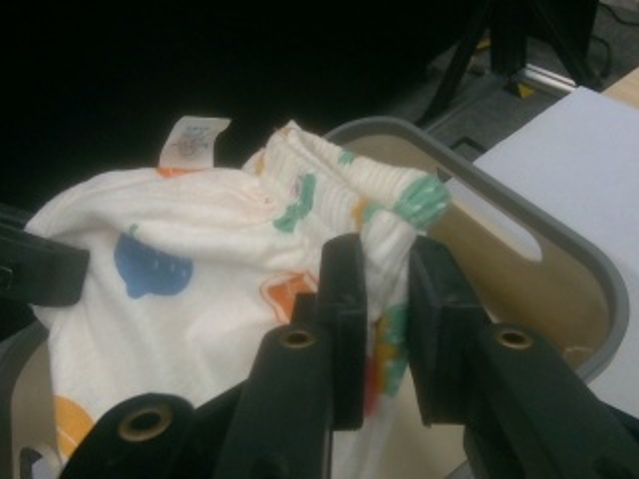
Prompt: I'd like the distance from the camera to the surface at (272, 296).
(A) 37 millimetres
(B) 79 millimetres
(C) 54 millimetres
(D) 115 millimetres
Response: D

Prompt: How far from the camera would you say the care label @ (192, 138) is?
(A) 63 millimetres
(B) 284 millimetres
(C) 104 millimetres
(D) 172 millimetres
Response: D

Prompt: What's the z-distance of the surface at (86, 384) from the camera?
(A) 65 millimetres
(B) 202 millimetres
(C) 138 millimetres
(D) 94 millimetres
Response: C

Prompt: Report the depth value at the surface at (362, 60).
(A) 2550 millimetres
(B) 5304 millimetres
(C) 1226 millimetres
Response: C

Prompt: Which is the far one, the surface at (430, 300) or the surface at (496, 272)?
(A) the surface at (430, 300)
(B) the surface at (496, 272)
Response: B

Prompt: which of the surface at (34, 96) and the surface at (380, 30) does the camera see from farther away
(A) the surface at (34, 96)
(B) the surface at (380, 30)
Response: B

